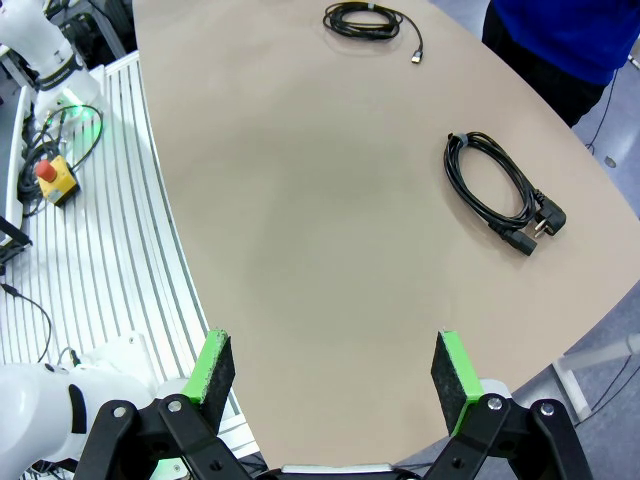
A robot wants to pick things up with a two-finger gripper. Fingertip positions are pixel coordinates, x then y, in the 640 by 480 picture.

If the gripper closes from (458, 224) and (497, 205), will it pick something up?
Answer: Yes

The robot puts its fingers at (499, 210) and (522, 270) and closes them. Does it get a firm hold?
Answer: Yes

